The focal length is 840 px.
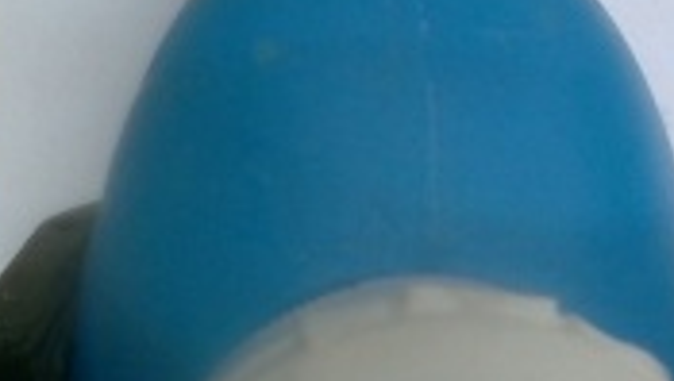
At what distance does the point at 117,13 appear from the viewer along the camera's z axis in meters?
0.445

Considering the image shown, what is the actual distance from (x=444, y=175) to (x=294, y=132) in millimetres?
13

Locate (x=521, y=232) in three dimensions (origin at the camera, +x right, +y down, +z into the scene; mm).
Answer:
(15, 3, 68)

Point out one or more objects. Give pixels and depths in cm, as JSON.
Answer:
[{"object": "bottle", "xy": [390, 221], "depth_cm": 6.6}]

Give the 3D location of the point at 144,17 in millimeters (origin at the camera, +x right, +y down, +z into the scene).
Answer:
(-105, -94, 447)

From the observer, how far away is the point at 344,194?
0.067 m

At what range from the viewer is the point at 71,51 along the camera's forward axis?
17.38 inches

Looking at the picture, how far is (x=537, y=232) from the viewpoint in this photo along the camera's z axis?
6.9cm

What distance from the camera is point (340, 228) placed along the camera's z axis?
0.217 feet

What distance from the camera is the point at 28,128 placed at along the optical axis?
0.439 metres

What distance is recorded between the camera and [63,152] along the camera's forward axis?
0.441 metres

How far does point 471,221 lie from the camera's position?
0.067 m
